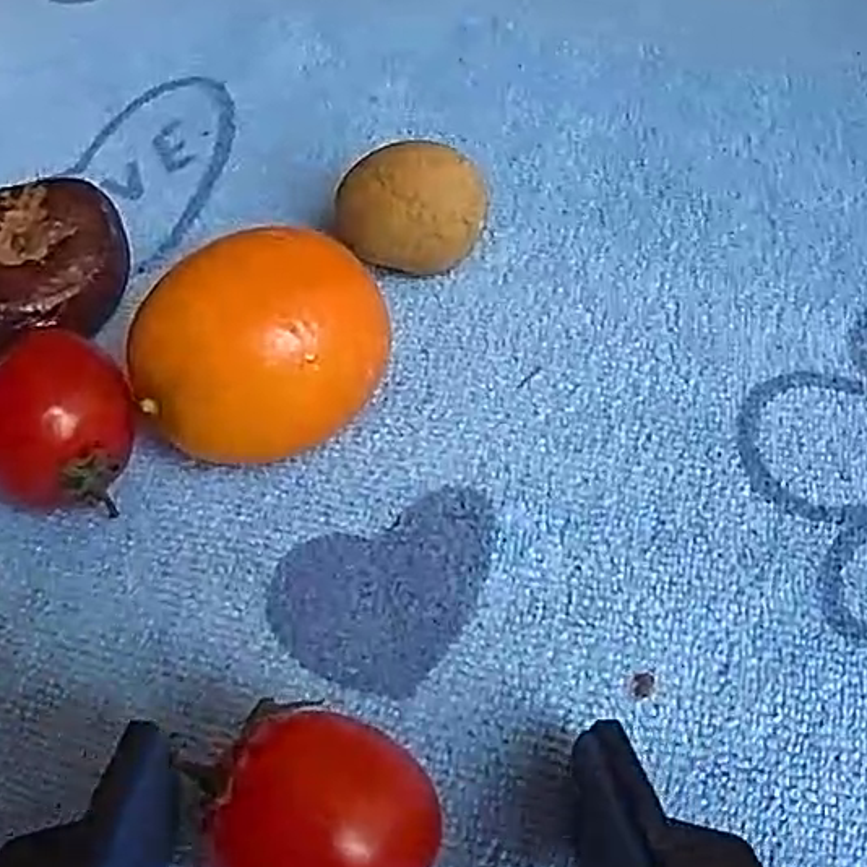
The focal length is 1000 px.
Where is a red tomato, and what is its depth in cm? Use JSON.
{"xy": [327, 822], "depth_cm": 10.4}
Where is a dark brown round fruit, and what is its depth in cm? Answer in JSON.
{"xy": [38, 250], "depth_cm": 18.0}
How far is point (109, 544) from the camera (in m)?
0.157
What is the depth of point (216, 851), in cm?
10.9
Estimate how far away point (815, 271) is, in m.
0.173
